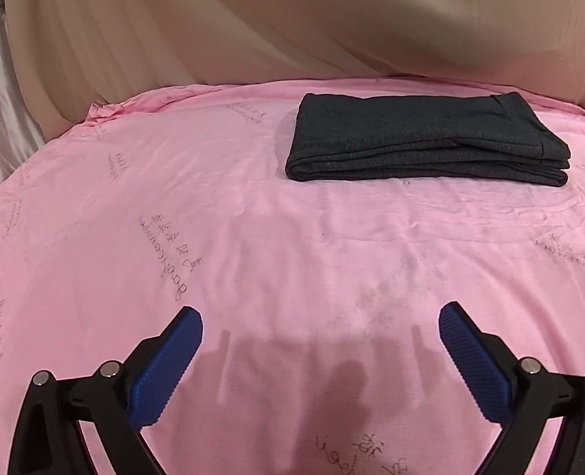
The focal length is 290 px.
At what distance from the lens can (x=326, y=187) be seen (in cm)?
25.8

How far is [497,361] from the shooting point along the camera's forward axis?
0.07 m

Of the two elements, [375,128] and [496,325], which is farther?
[375,128]

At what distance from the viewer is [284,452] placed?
0.356 feet

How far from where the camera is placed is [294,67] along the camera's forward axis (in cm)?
42.0

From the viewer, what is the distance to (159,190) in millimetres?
288

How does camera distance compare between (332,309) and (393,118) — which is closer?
(332,309)

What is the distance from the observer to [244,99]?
457 millimetres

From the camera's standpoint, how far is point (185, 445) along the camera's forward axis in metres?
0.11

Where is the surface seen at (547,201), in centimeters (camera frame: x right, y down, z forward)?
(26.3, -3.6, 21.2)

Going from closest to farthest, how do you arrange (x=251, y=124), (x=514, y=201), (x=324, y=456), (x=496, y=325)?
1. (x=324, y=456)
2. (x=496, y=325)
3. (x=514, y=201)
4. (x=251, y=124)

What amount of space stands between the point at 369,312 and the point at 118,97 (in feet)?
2.09

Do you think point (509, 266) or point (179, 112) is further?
point (179, 112)

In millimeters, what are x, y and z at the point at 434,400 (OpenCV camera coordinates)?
(69, 83, 116)

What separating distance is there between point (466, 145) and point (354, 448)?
26.1 cm

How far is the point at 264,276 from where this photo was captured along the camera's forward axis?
19.2 cm

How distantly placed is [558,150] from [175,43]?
2.005 ft

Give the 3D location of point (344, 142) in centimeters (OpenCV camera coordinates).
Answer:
(4.6, -8.4, 24.7)

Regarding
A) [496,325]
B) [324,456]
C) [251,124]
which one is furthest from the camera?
[251,124]

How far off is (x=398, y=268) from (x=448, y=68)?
0.38 meters

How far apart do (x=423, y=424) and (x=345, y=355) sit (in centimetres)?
5.7

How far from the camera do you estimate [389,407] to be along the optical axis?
119 mm

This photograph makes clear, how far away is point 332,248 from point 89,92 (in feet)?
2.15
